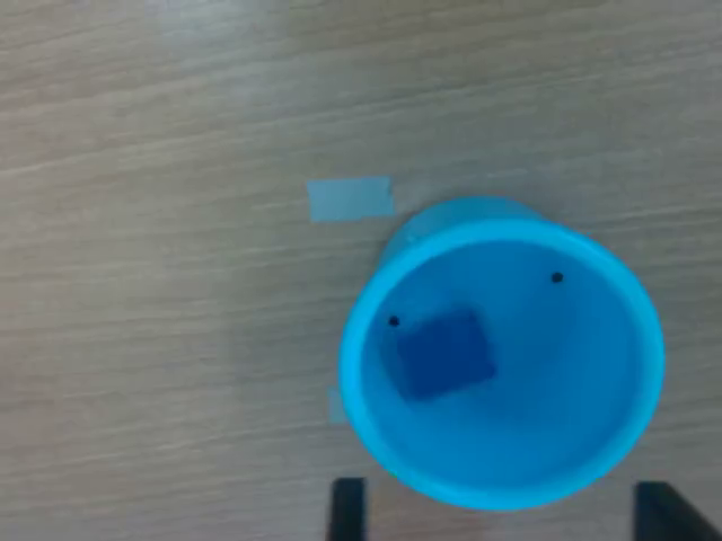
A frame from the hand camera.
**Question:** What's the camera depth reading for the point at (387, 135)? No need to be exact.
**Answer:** About 266 mm.

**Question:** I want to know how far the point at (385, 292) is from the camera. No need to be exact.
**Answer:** About 207 mm.

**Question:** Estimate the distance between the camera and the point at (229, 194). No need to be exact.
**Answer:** About 276 mm.

